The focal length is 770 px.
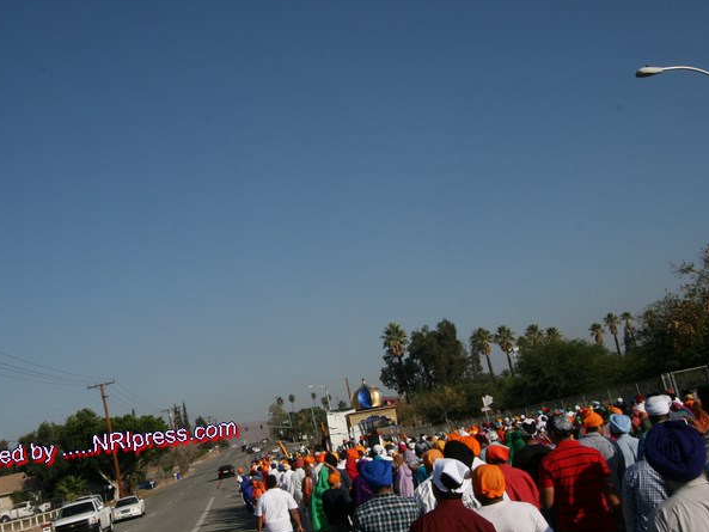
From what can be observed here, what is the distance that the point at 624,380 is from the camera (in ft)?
158

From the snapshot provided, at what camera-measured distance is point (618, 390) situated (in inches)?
1291

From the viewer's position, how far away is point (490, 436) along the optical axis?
1287 cm

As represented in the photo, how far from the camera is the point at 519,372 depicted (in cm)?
5627

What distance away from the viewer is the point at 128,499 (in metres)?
38.5

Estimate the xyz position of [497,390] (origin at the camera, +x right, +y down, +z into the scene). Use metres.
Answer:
(12.24, 10.67, 66.59)

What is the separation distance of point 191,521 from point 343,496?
2025 cm

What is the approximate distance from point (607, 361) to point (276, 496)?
4396cm

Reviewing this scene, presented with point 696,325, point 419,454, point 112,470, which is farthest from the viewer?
point 112,470

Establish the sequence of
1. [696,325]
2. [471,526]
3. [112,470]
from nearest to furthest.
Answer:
1. [471,526]
2. [696,325]
3. [112,470]

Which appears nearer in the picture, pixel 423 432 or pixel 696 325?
pixel 696 325

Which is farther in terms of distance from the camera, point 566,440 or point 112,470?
point 112,470

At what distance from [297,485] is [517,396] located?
4118 cm

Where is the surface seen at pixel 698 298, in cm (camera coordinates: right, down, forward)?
(1339, 127, 3079)

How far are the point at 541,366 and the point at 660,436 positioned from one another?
165 ft

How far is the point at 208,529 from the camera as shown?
2514 centimetres

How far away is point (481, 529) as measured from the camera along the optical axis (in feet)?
14.1

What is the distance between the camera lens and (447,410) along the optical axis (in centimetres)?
7300

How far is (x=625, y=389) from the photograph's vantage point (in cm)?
3170

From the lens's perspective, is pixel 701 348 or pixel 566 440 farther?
pixel 701 348

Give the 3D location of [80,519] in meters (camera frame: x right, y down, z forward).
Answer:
(-9.76, 9.05, 26.85)

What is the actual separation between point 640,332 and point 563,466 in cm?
3983

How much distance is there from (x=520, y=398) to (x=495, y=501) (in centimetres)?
5223
